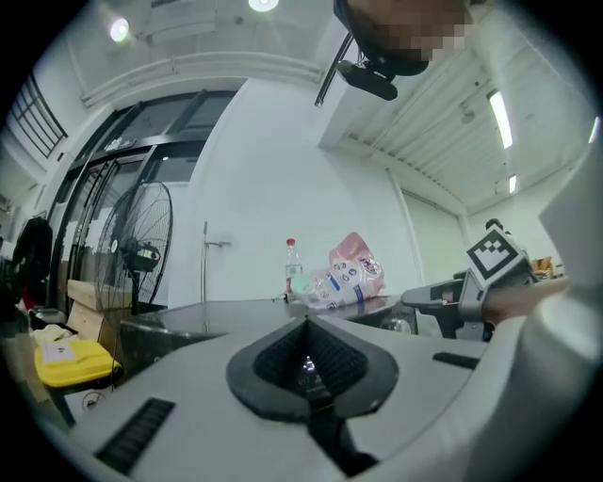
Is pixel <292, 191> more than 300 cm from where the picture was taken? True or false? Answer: false
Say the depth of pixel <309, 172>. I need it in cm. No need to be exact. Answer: approximately 128 cm
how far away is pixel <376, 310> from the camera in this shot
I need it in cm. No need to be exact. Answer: approximately 22 cm
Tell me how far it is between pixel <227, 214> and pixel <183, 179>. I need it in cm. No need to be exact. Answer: approximately 119 cm
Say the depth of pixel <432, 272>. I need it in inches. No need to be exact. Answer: approximately 67 in
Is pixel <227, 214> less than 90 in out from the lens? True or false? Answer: true
